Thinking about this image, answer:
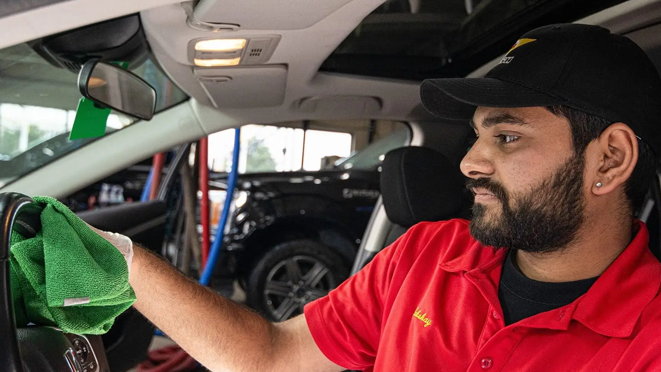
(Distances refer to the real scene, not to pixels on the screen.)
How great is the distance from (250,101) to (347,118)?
53cm

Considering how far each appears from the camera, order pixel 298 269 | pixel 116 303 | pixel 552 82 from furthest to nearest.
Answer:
pixel 298 269
pixel 552 82
pixel 116 303

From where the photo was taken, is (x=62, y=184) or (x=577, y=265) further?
(x=62, y=184)

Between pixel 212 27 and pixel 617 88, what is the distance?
35.5 inches

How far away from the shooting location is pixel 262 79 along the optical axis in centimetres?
207

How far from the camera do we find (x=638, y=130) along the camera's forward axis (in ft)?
4.57

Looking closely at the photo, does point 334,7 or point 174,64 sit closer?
point 334,7

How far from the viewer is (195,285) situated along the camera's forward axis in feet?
4.96

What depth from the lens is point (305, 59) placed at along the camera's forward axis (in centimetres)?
192

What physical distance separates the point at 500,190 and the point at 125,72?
3.32ft

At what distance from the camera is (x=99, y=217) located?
2.10m

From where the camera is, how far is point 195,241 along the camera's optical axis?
414 centimetres

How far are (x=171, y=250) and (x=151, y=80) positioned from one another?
9.13 ft

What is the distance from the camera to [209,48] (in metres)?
1.75

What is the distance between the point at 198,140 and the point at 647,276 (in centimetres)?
169

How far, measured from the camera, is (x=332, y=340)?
5.57ft

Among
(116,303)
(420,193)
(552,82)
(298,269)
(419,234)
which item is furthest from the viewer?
(298,269)

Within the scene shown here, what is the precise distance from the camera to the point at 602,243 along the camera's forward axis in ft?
4.70

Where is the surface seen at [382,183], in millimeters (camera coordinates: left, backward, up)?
(-174, -2238, 10)

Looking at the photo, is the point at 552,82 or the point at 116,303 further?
the point at 552,82

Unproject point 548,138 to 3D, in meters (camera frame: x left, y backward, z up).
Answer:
(-0.46, -1.43, 0.10)

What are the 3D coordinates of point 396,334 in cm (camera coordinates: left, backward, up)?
(-15, -154, -34)

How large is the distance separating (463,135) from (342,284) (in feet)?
3.77
